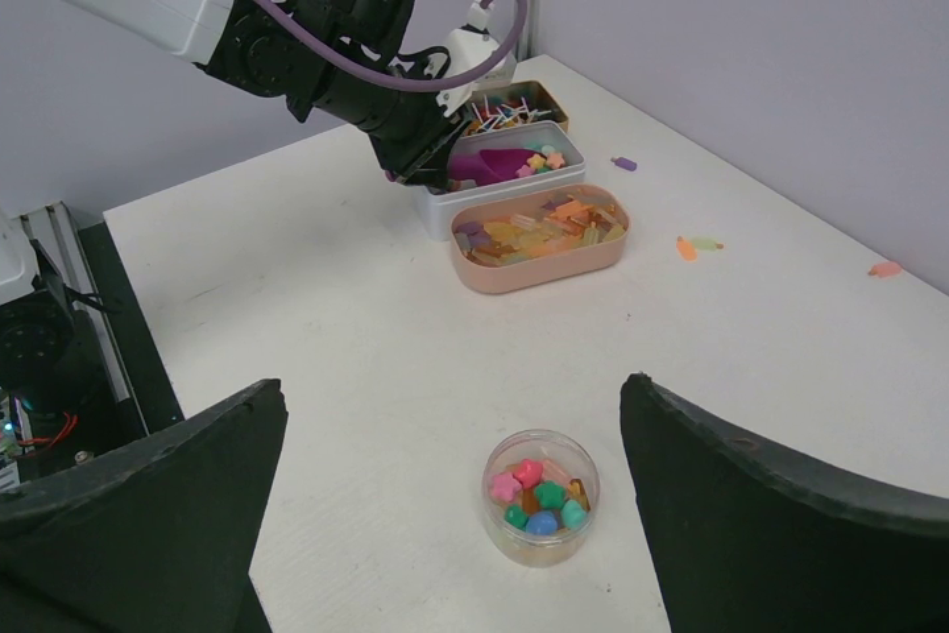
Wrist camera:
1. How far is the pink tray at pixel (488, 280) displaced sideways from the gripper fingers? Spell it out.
thirty-four millimetres right
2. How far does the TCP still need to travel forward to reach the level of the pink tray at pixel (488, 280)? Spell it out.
three hundred fifteen millimetres
